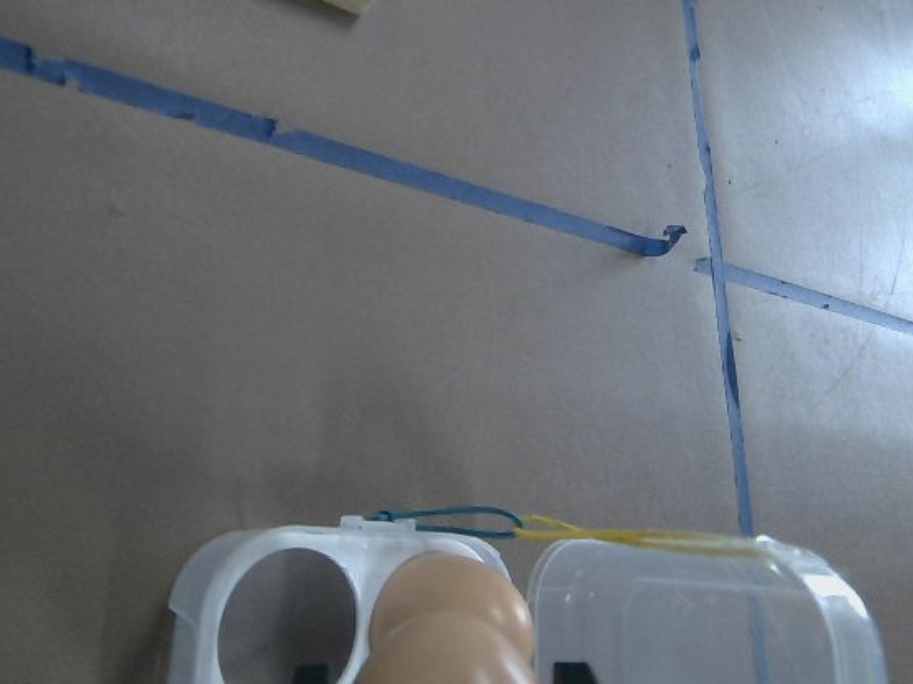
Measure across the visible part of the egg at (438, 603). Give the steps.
Physical size ~ 4.3 cm
Edges: (378, 599), (527, 609)
Size in pixels = sqrt((527 - 378)**2 + (609 - 599)**2) = 149 px
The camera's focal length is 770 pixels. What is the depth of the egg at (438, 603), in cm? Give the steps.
Distance = focal length * physical size / size in pixels = 770 * 4.3 / 149 = 22.2 cm
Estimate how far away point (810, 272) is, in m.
0.479
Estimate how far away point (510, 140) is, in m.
0.348
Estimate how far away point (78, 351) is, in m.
0.222
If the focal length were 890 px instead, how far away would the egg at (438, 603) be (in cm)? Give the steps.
Distance = focal length * physical size / size in pixels = 890 * 4.3 / 149 = 25.7 cm
